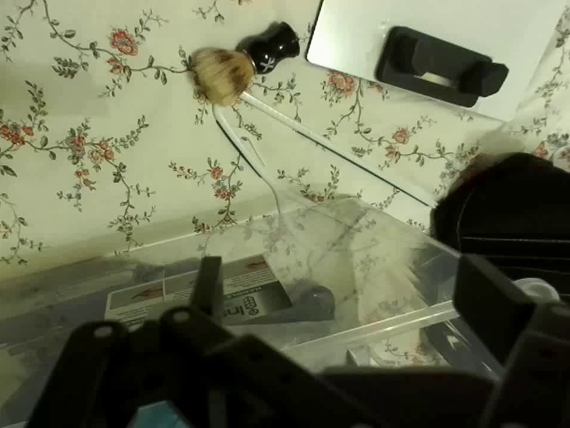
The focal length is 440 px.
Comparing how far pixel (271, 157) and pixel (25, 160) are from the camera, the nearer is pixel (25, 160).
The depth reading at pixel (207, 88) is 43.2 centimeters.
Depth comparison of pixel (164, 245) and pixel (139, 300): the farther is pixel (164, 245).
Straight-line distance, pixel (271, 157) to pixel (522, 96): 34.2 centimeters.
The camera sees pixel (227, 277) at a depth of 40.8 centimeters.
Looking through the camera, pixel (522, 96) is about 58.4 centimeters away.
